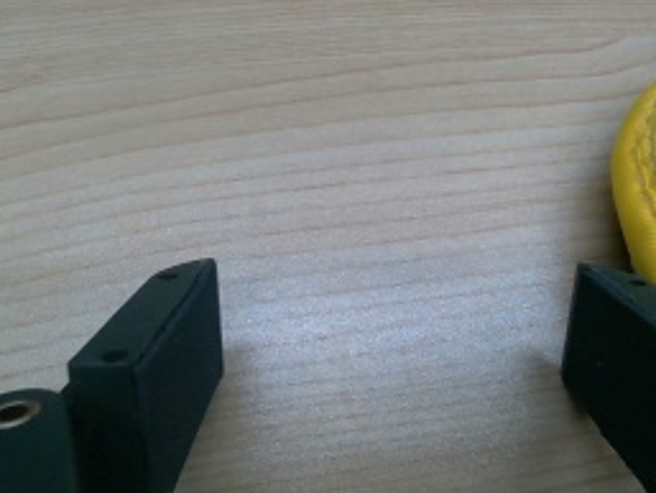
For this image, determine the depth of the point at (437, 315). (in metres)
0.116

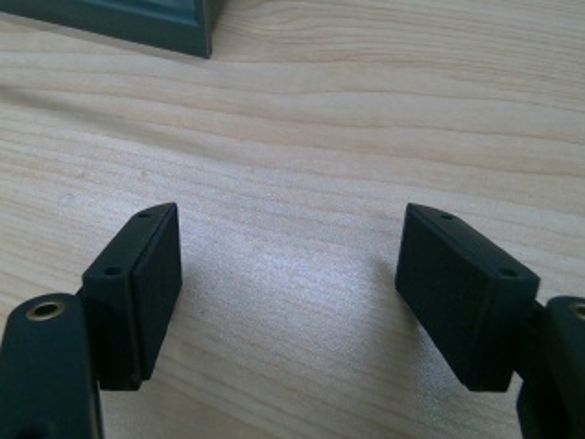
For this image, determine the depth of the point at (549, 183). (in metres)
0.129

